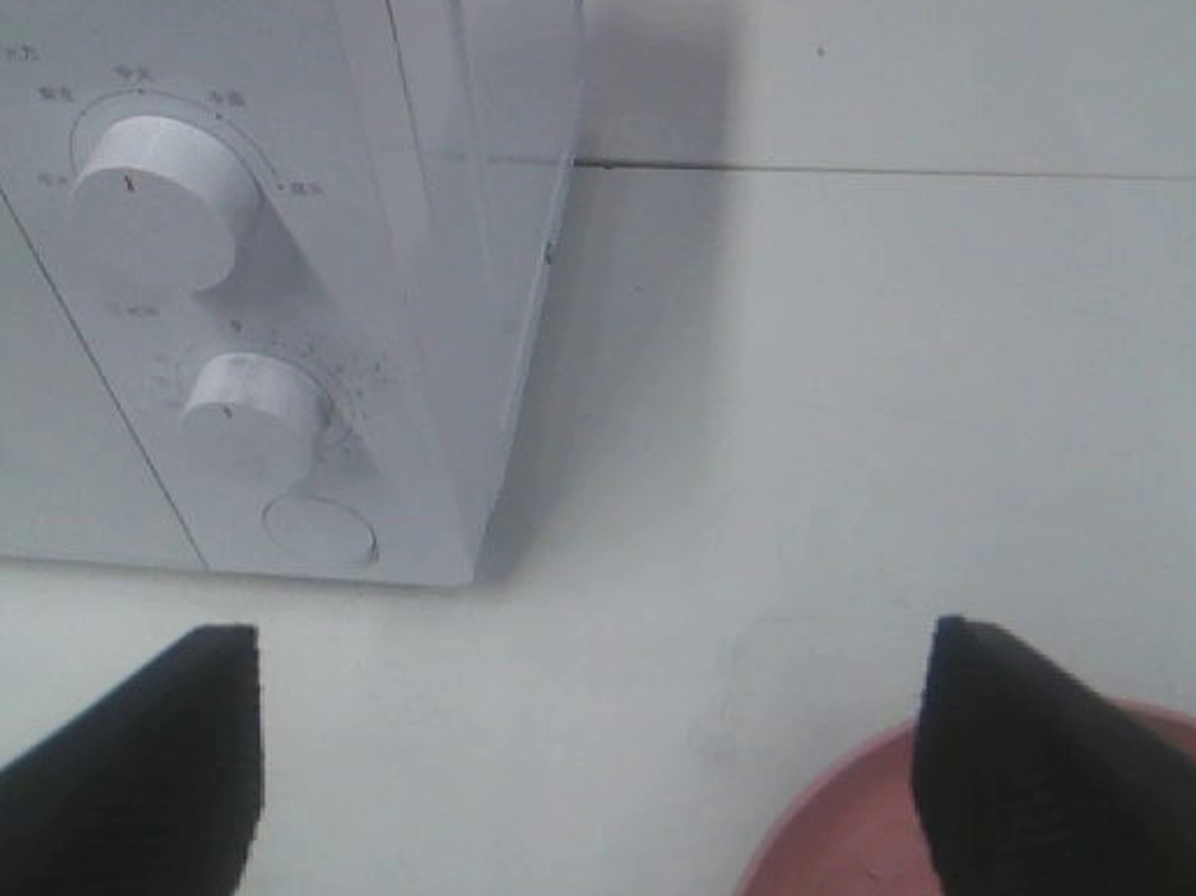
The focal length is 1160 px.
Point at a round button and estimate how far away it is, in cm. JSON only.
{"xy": [166, 205], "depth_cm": 25.4}
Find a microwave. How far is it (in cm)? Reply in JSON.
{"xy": [207, 165], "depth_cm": 25.5}
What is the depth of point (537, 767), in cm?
36.3
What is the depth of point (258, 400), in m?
0.304
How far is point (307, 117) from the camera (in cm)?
25.3
